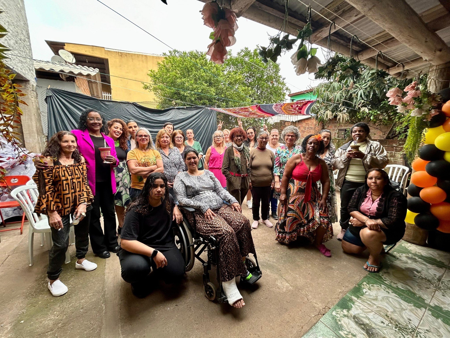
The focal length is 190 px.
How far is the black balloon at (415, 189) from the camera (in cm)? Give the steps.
Edges: (407, 187), (419, 193)
True size ≈ 16.3 cm
Size in the image = √((419 - 407)² + (193 - 187)²) = 13 px
Distance from the camera = focal length · true size / size in the image = 190 · 16.3 / 13 = 238.2 cm
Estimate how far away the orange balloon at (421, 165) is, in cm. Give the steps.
Edges: (411, 163), (425, 167)
True size ≈ 17.8 cm
Size in the image = √((425 - 411)² + (167 - 163)²) = 15 px
Distance from the camera = focal length · true size / size in the image = 190 · 17.8 / 15 = 225.5 cm
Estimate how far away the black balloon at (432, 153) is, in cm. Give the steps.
Edges: (418, 152), (444, 152)
True size ≈ 29.5 cm
Size in the image = 444 - 418 = 26 px
Distance from the camera = focal length · true size / size in the image = 190 · 29.5 / 26 = 215.6 cm
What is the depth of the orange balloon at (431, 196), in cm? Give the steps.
Edges: (419, 194), (446, 194)
True size ≈ 29.7 cm
Size in the image = 446 - 419 = 27 px
Distance from the camera = focal length · true size / size in the image = 190 · 29.7 / 27 = 209.0 cm
